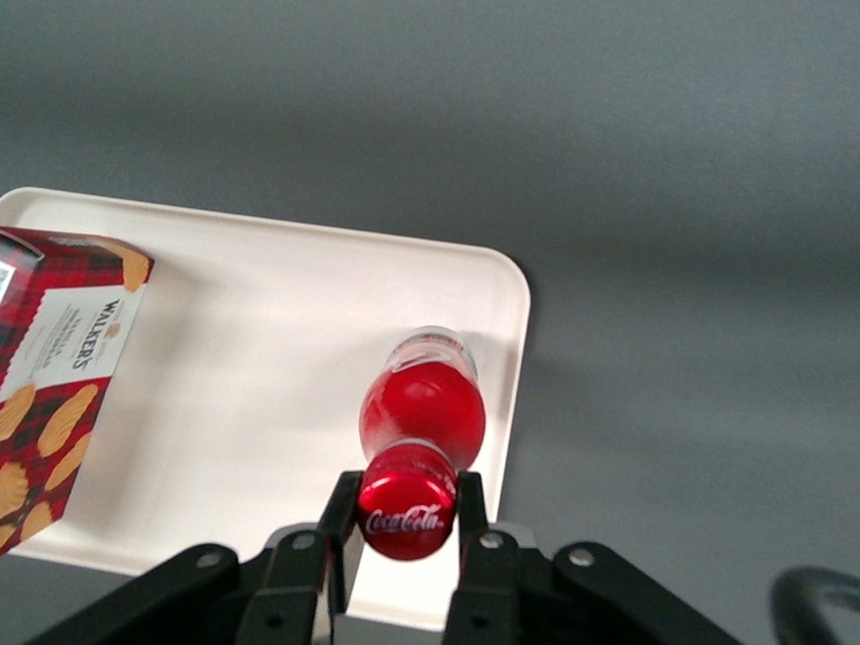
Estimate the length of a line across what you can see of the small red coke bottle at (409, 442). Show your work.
Real size: about 4.3 cm
Edge pixels: (361, 442), (480, 444)
Size in the image = sqrt((480 - 361)^2 + (444 - 442)^2) = 119 px
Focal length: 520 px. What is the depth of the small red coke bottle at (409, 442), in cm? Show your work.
Depth = focal length * real size / size in the image = 520 * 4.3 / 119 = 18.8 cm
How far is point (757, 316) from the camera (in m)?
0.331
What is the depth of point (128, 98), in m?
0.352
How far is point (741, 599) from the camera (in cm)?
34.0
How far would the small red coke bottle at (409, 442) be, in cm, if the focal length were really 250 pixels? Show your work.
Depth = focal length * real size / size in the image = 250 * 4.3 / 119 = 9.0 cm
